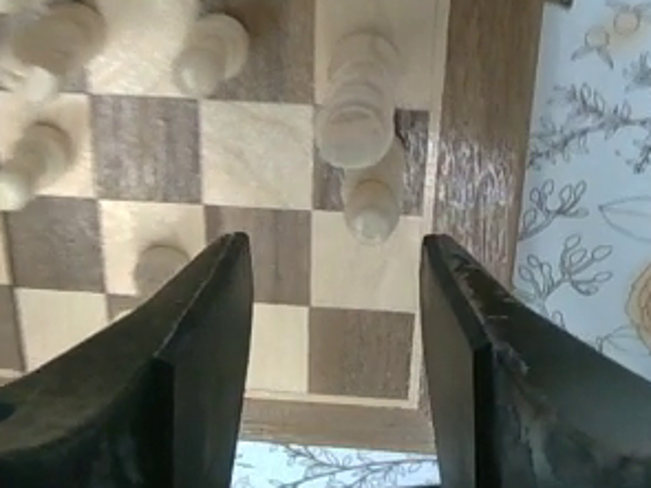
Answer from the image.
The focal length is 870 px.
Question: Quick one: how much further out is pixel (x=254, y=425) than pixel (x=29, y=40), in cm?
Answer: 8.5

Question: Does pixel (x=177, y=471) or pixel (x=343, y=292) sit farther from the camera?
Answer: pixel (x=343, y=292)

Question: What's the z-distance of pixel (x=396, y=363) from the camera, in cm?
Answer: 25.9

